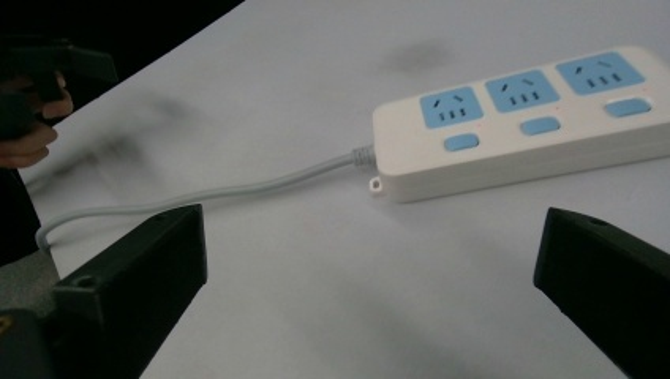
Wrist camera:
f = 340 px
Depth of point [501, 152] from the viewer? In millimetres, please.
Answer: 184 millimetres
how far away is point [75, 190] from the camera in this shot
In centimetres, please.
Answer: 36.2 centimetres
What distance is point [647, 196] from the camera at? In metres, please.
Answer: 0.171 metres
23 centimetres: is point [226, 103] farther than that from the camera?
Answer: yes
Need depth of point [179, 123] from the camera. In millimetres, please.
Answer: 379 millimetres
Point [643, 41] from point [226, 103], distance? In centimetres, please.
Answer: 35.9 centimetres
